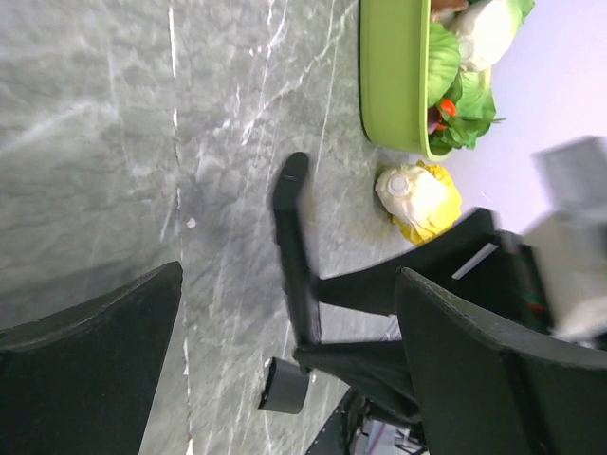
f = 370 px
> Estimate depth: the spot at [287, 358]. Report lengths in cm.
32.4 centimetres.
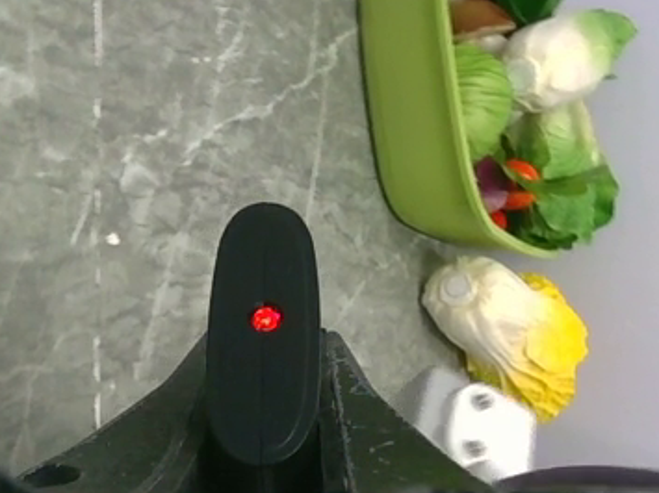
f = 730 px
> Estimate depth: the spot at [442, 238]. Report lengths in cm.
62.4 centimetres.
